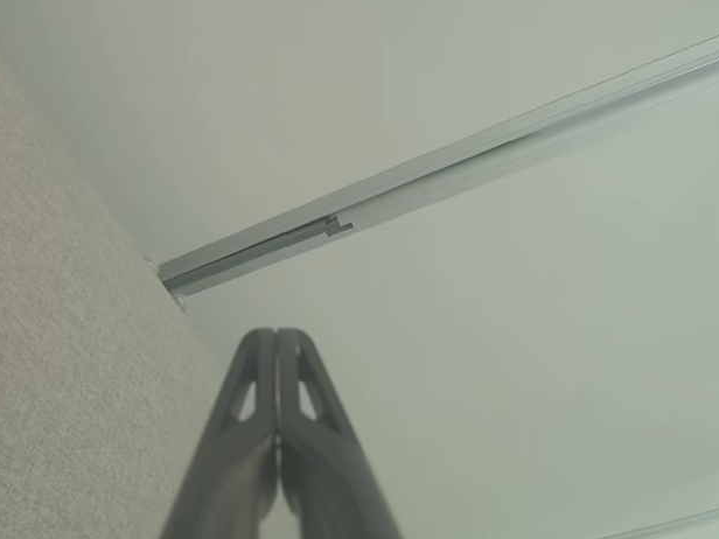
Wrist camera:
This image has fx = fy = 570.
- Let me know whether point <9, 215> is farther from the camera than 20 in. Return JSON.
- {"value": false}
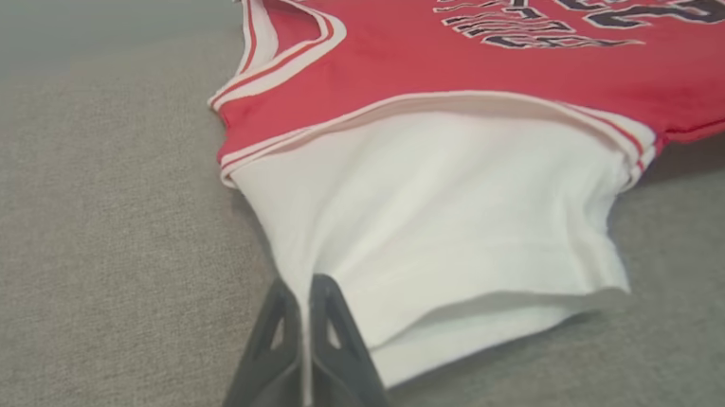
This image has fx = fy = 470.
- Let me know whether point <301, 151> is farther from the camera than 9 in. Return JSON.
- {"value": false}
